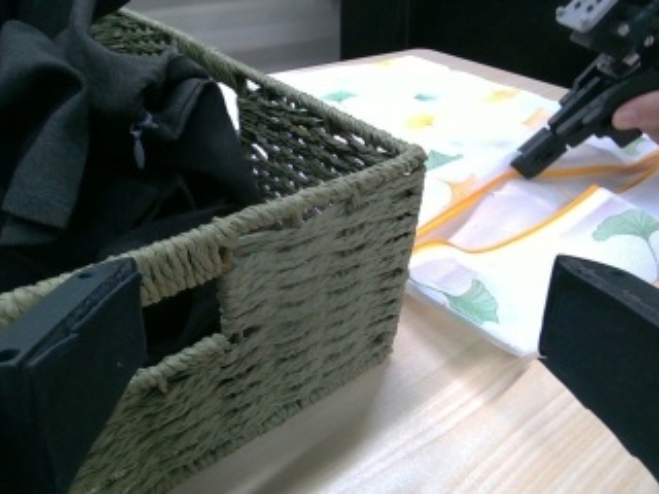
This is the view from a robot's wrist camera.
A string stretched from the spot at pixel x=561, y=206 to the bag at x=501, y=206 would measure 2.0 in.
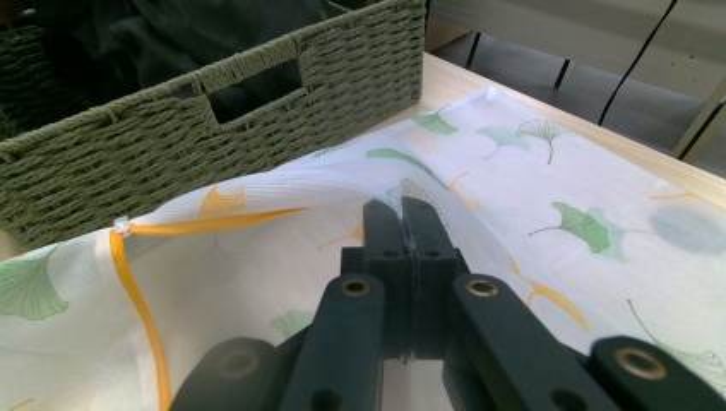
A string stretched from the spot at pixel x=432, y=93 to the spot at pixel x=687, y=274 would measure 11.7 in.
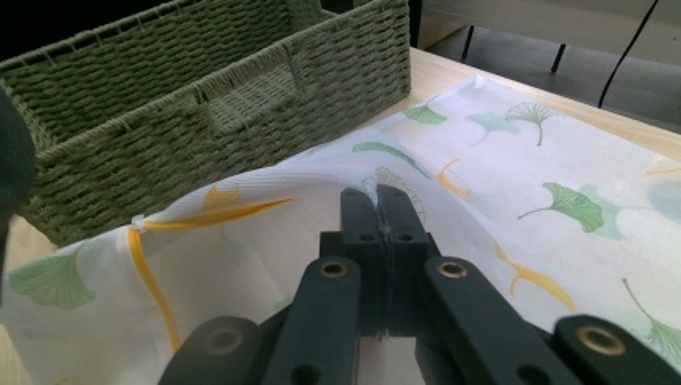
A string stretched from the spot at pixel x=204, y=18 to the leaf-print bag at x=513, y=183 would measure 17.7 in.
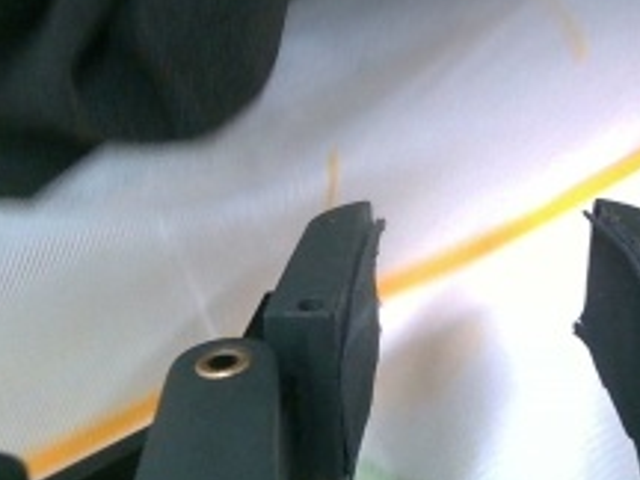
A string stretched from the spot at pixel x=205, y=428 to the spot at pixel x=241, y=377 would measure 0.3 in.
